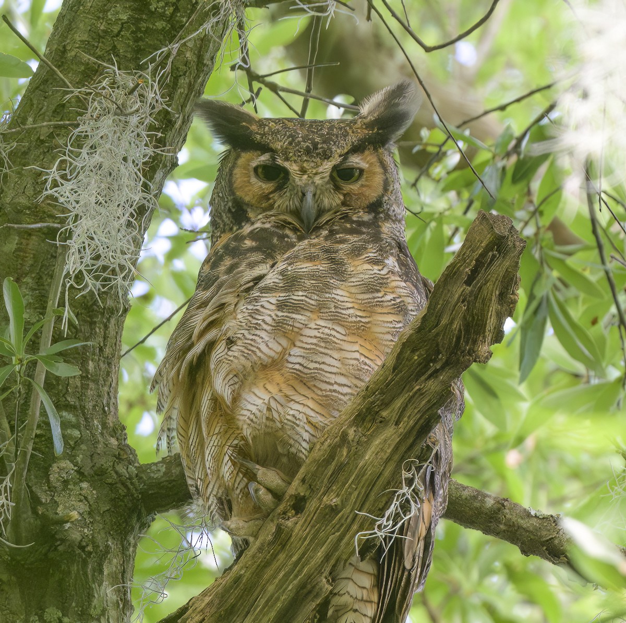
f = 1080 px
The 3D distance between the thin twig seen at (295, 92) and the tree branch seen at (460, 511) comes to 37.8 centimeters.
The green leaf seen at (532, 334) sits 96.1 centimeters from the camera.
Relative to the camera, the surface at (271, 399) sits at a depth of 71.9 centimeters.
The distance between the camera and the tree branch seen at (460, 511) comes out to 80.6 centimeters.
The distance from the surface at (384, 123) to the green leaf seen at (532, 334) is 23.9 centimeters.
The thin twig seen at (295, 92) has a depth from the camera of 92.7 centimeters.
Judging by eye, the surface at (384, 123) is 86.5 centimeters from the camera.
